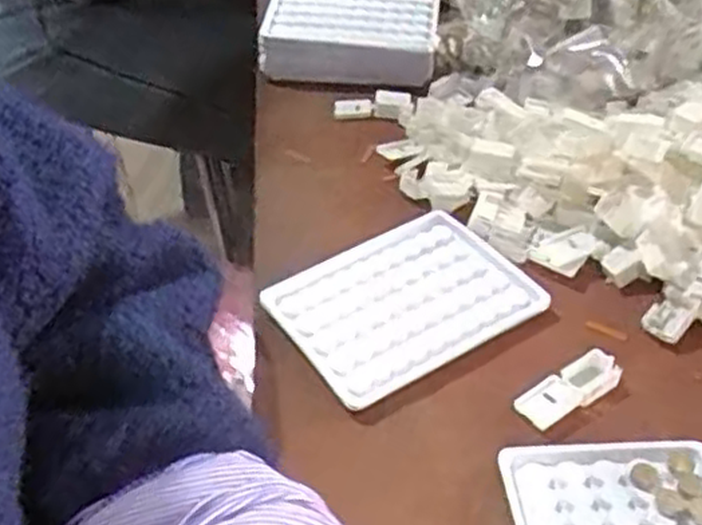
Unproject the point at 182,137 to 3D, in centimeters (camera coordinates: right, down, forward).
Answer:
(-21.6, -16.1, 102.5)

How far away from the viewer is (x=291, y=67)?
0.635 metres

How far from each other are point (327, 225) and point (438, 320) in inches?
4.27

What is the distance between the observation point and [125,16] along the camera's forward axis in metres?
0.944

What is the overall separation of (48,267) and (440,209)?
257 mm

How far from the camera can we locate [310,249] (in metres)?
0.482

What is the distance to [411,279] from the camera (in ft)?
1.504

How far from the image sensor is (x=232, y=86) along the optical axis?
962mm

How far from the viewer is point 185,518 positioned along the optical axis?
0.254m

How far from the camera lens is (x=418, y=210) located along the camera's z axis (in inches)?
19.95

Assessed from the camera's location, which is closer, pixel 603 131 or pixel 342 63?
pixel 603 131

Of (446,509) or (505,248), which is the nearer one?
(446,509)

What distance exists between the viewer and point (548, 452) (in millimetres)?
371

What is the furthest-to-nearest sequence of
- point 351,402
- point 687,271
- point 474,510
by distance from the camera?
point 687,271 → point 351,402 → point 474,510

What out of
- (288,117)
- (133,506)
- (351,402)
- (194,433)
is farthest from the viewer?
(288,117)

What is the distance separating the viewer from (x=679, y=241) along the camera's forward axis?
17.32 inches

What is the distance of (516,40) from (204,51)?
0.499 m

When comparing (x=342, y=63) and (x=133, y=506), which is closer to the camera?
(x=133, y=506)

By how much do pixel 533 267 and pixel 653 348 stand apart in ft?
0.255

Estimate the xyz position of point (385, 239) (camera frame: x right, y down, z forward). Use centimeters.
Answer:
(2.0, -1.4, 48.5)

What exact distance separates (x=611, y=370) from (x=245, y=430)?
0.200 m

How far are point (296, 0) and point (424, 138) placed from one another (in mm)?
195

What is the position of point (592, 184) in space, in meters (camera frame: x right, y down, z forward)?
(0.139, -0.045, 0.475)
